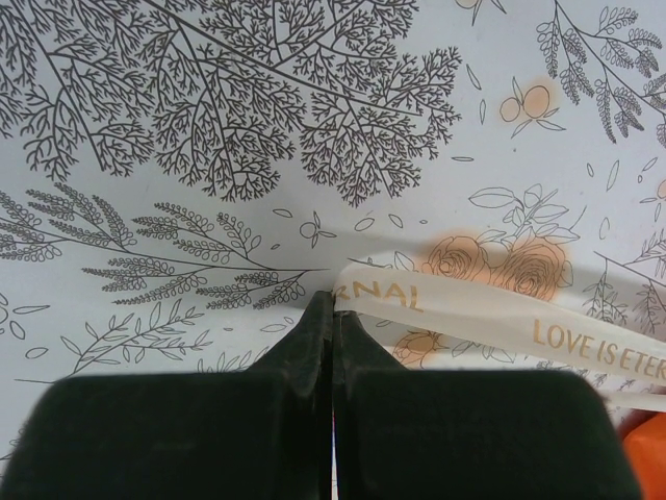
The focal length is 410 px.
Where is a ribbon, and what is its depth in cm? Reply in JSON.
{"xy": [489, 313], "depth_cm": 17.5}
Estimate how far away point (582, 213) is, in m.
0.173
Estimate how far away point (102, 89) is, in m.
0.105
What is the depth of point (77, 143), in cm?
10.8
